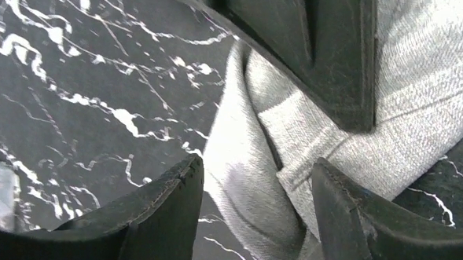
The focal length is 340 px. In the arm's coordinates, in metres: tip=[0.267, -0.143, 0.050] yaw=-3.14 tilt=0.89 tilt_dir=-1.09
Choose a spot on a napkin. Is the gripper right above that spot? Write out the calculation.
Napkin: at (261, 200)
Where the gripper would land: (272, 155)
Gap right in the image ≈ -0.003 m
Gap up in the image ≈ -0.022 m
Image right, in the arm's axes = (cos(yaw), sin(yaw)) = (cos(-3.14), sin(-3.14)) = (-1.000, -0.002)
Image up, in the arm's axes = (-sin(yaw), cos(yaw)) = (0.002, -1.000)
Move = gap right × image right + gap up × image up = -0.003 × (-1.000, -0.002) + (-0.022) × (0.002, -1.000) = (0.003, 0.022) m
New position = tip + move = (0.267, -0.143) + (0.003, 0.022) = (0.270, -0.121) m
Length of the move = √(0.003² + 0.022²) = 0.022 m
Lined up (within 0.02 m)? 0.022 ≥ 0.02, so no
